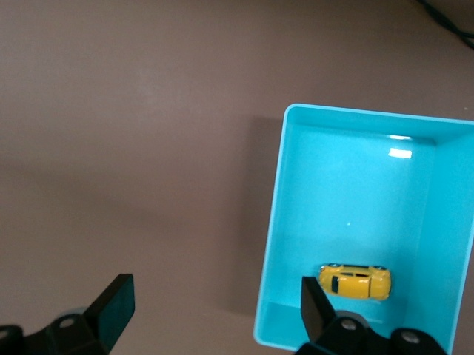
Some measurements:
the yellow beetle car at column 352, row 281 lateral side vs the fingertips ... right
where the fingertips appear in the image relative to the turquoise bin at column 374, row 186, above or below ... below
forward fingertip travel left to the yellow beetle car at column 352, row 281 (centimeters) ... 25.0
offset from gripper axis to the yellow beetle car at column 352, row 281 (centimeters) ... right 18.5 / down 12.5
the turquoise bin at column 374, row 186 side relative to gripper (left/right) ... right
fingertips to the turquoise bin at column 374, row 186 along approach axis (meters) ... 0.281
